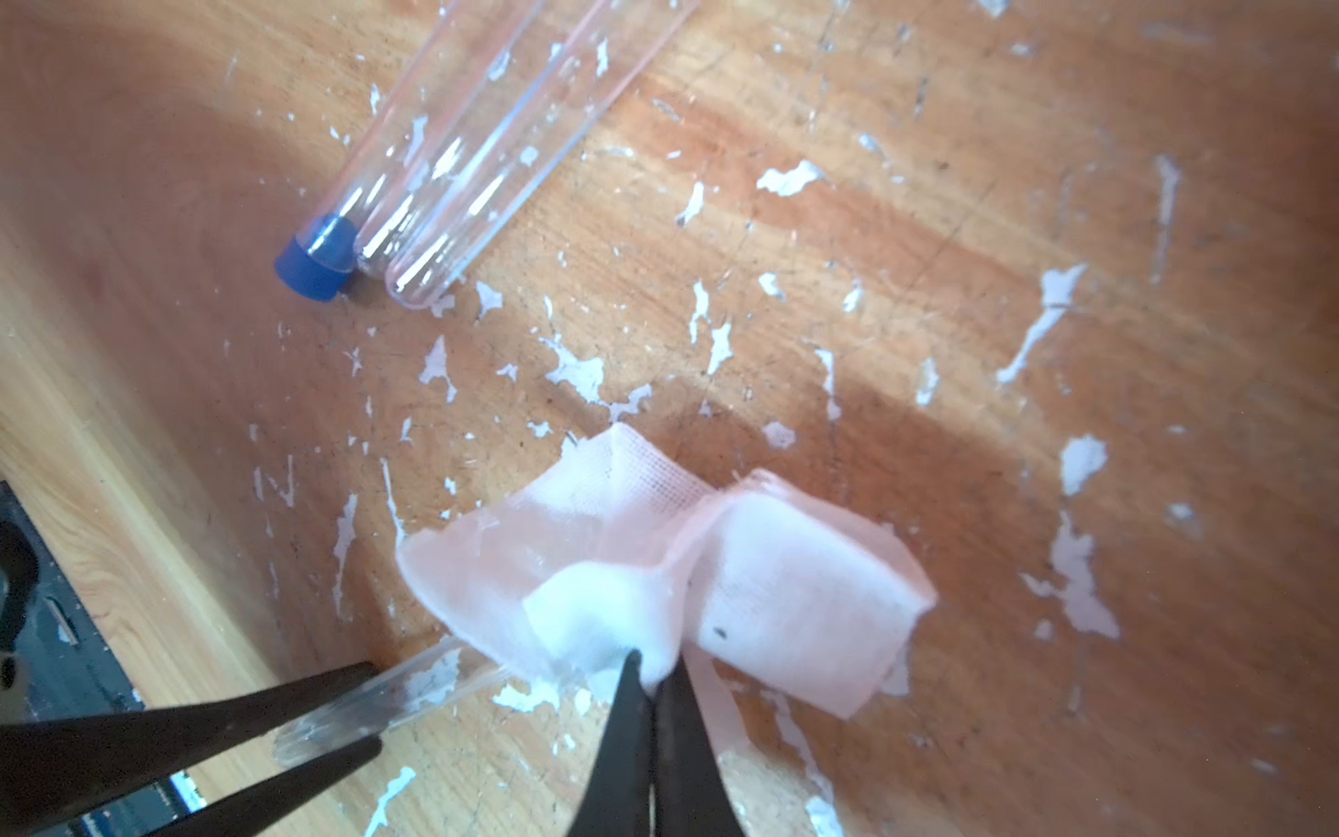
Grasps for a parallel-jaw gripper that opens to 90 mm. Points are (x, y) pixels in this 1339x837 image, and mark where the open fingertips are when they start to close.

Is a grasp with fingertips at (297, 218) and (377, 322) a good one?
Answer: Yes

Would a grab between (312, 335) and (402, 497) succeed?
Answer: No

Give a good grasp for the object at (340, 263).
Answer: [[296, 192], [391, 331]]

